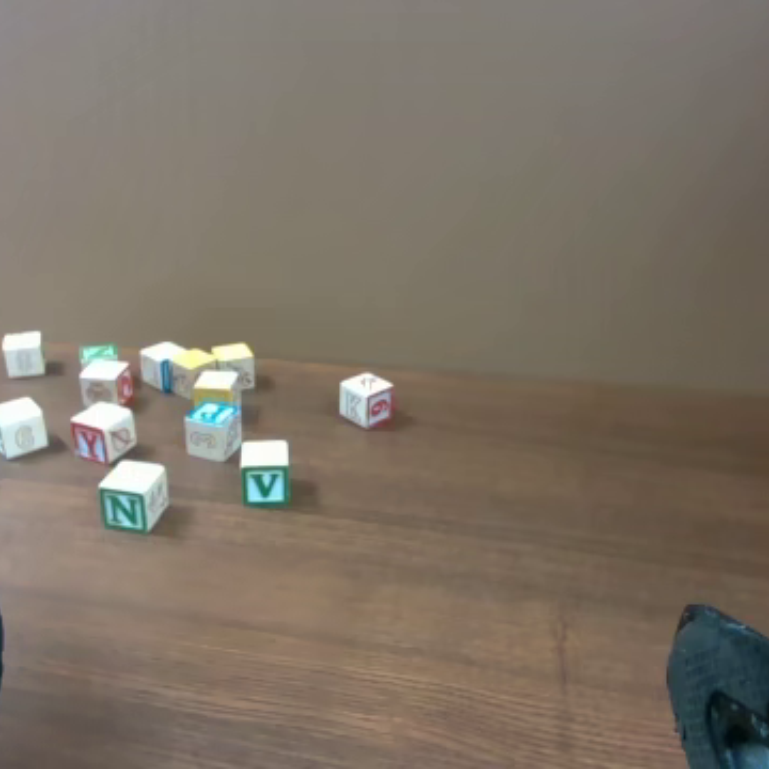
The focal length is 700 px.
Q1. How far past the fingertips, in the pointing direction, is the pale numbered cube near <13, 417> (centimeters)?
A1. 35.4

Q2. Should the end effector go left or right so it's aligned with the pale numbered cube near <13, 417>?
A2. left

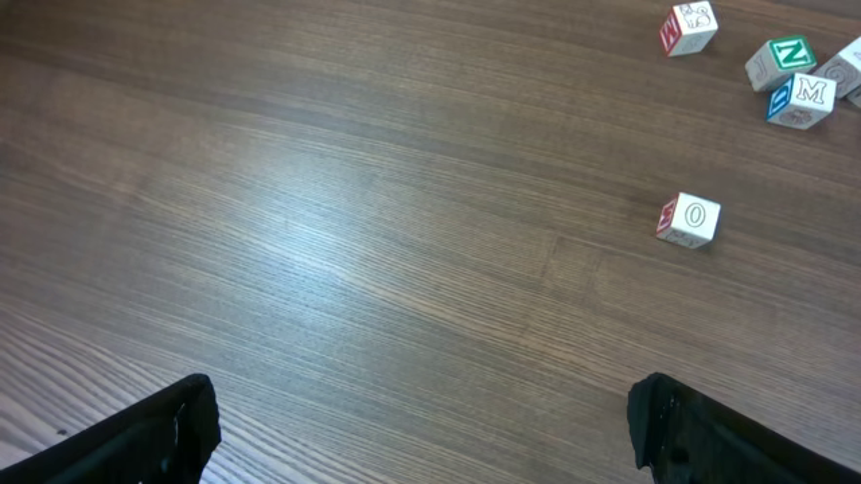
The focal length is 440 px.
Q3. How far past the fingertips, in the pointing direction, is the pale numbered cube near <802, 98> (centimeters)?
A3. 29.9

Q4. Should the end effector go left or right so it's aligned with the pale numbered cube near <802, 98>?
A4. right

